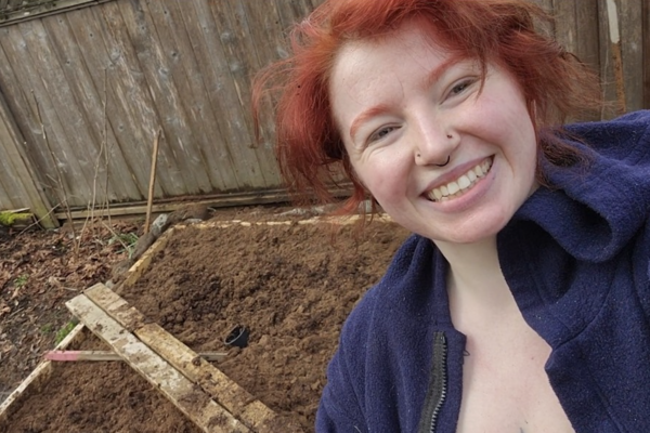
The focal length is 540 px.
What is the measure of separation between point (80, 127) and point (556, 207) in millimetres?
4821

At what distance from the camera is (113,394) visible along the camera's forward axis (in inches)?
109

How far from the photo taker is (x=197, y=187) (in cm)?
486

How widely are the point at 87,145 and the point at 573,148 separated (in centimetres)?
483

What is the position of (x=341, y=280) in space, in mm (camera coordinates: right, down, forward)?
(94, 359, 3014)

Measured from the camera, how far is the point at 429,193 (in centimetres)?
98

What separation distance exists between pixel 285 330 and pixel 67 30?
128 inches

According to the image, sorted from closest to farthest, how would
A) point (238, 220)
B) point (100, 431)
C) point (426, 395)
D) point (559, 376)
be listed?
point (559, 376), point (426, 395), point (100, 431), point (238, 220)

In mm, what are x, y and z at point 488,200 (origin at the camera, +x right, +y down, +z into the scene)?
(282, -27, 935)

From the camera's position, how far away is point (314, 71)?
1064 mm

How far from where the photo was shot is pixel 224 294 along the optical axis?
10.6 feet

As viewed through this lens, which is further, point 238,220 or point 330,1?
point 238,220

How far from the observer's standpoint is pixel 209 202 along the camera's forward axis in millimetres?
4789

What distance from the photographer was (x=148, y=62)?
4.29 metres

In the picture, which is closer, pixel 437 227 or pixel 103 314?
pixel 437 227

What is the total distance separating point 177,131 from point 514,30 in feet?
12.9

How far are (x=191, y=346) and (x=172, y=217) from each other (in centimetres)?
179

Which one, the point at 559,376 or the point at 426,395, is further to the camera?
the point at 426,395

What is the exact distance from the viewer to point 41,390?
300 centimetres

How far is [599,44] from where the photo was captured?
305cm

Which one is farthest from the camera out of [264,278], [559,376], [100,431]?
[264,278]

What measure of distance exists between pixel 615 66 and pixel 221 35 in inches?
103

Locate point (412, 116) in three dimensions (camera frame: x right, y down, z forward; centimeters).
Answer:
(15, -17, 94)
